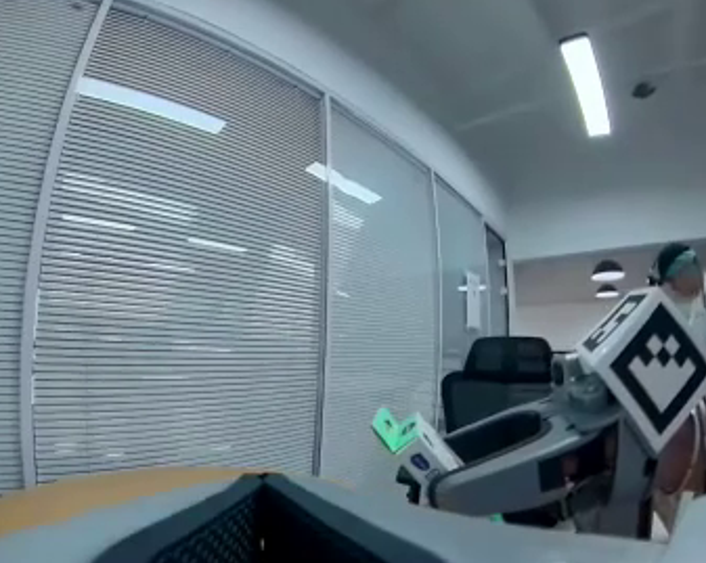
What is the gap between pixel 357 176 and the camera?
170.4 cm

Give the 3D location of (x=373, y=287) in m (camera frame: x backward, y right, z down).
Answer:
(-1.682, 0.110, 0.032)

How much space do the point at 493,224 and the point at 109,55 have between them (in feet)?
11.78

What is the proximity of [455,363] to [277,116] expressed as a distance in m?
2.07

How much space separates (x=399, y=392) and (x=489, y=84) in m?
2.91

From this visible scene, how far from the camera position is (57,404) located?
0.56 metres

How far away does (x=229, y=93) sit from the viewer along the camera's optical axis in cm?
114.8

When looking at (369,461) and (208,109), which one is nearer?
(208,109)

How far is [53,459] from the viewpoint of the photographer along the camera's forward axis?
51.9 centimetres

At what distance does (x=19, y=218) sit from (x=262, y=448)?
112.9cm

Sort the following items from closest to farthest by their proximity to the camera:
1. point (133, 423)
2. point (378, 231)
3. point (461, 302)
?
point (133, 423), point (378, 231), point (461, 302)

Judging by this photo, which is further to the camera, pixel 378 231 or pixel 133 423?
pixel 378 231

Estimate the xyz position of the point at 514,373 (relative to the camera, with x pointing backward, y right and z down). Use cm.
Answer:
(-119.2, 64.0, 34.0)

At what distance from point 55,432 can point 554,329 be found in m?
4.66

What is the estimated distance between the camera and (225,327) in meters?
1.01

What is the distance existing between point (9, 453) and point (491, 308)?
148.08 inches

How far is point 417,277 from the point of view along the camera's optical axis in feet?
6.75

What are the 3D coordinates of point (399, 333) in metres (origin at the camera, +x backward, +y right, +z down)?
(-1.826, 0.268, 0.295)

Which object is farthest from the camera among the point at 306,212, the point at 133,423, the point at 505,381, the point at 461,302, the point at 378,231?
the point at 461,302

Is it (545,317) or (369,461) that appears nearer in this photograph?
(369,461)

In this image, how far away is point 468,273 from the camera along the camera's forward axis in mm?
2738

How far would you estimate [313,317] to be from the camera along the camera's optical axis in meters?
1.33

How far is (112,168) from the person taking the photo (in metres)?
0.77
